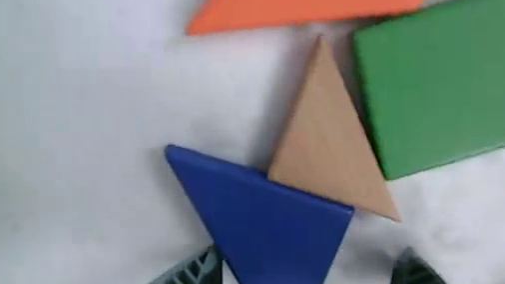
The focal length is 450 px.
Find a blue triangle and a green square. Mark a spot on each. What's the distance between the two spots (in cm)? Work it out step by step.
Blue triangle: at (277, 234), depth ≈ 11.1 cm
Green square: at (445, 69), depth ≈ 9.3 cm
Offset in the image plane ≈ 4.9 cm
Depth offset = 11.1 − 9.3 = 1.8 cm
Straight-line distance = √(offset in the image plane² + depth offset²) = √(4.9² + 1.8²) = 5.2 cm
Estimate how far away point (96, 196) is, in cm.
12.2
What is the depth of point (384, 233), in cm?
11.4
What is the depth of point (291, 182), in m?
0.11
